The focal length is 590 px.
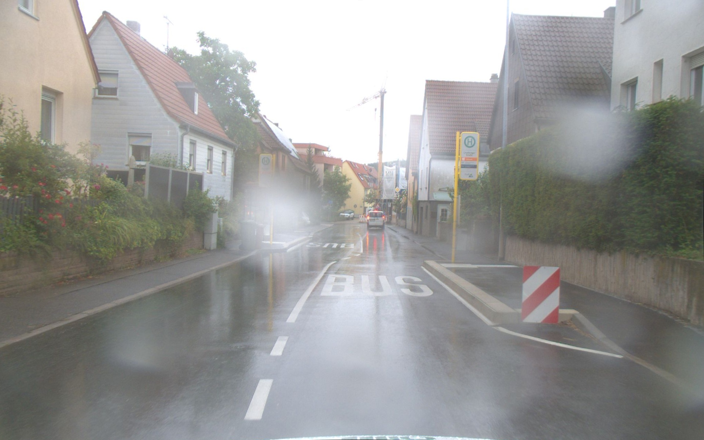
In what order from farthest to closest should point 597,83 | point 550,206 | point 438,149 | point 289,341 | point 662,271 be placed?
1. point 438,149
2. point 597,83
3. point 550,206
4. point 662,271
5. point 289,341

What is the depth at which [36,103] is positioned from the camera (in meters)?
13.7

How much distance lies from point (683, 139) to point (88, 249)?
1097cm

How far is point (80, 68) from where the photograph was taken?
51.5ft

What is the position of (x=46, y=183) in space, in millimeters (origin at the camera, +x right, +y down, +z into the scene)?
(-5820, -585, 11084)

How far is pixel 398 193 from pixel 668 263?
66.7 meters

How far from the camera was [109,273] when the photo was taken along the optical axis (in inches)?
510

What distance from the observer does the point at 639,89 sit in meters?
14.7

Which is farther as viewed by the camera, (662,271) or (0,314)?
(662,271)

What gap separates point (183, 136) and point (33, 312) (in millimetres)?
17186

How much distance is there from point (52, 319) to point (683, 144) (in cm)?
940

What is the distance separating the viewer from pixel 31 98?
13429 mm

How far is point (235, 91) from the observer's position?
3618cm

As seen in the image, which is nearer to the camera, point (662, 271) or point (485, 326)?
point (485, 326)

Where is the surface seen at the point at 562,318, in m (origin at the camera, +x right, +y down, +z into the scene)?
(2.79, 1.32, 8.08)

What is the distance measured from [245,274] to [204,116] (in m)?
12.0

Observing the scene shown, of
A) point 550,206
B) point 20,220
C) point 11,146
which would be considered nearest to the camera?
point 20,220

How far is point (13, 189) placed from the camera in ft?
34.8

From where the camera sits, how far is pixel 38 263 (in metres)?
10.2

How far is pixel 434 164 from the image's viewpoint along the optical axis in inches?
1535

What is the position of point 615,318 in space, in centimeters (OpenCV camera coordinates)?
(343, 129, 789)

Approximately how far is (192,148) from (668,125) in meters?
21.6

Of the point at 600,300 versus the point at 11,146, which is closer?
the point at 600,300
